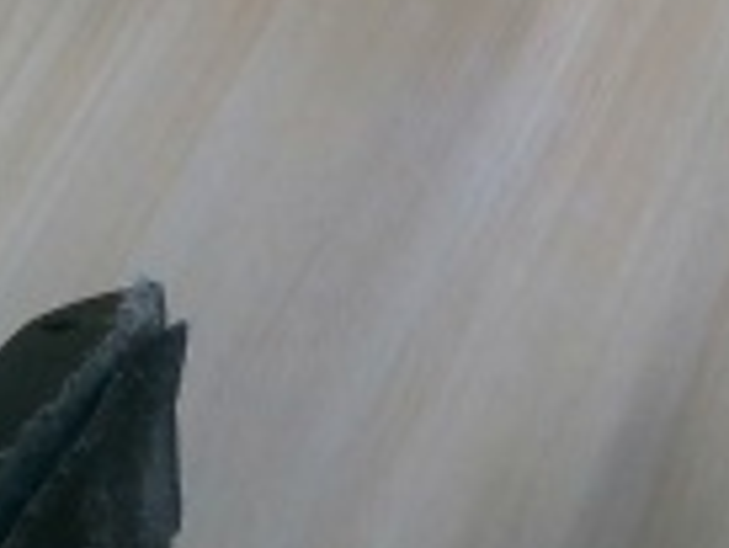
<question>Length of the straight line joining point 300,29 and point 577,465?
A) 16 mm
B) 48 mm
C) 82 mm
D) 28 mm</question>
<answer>C</answer>
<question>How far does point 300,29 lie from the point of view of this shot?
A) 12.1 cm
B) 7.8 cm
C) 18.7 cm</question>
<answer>C</answer>
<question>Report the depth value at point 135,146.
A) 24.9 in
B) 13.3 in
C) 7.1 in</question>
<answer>C</answer>
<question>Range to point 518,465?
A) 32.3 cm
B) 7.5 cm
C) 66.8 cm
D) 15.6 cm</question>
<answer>D</answer>
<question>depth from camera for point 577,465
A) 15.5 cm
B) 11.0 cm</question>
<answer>A</answer>
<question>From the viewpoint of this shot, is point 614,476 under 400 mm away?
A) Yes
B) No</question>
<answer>A</answer>
